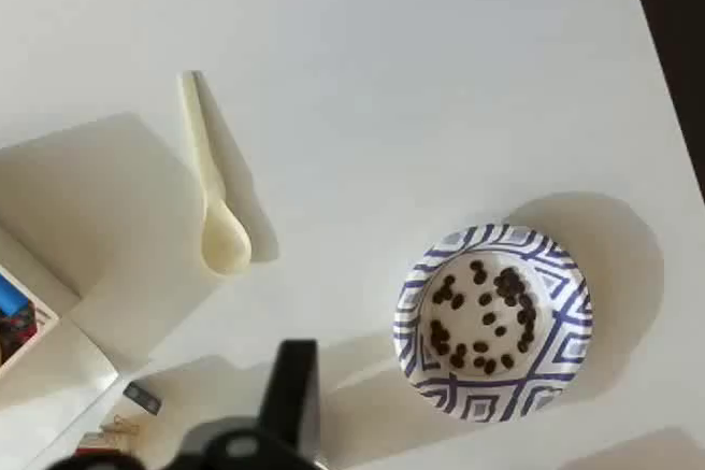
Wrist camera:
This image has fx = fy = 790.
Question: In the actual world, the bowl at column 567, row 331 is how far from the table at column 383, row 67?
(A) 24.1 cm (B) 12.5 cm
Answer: A

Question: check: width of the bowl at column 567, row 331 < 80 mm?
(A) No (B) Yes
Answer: A

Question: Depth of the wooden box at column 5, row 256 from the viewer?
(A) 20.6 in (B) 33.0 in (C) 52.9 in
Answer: A

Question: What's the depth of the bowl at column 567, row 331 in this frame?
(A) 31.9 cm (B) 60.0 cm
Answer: B

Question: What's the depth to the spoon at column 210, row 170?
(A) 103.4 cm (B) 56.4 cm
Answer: B

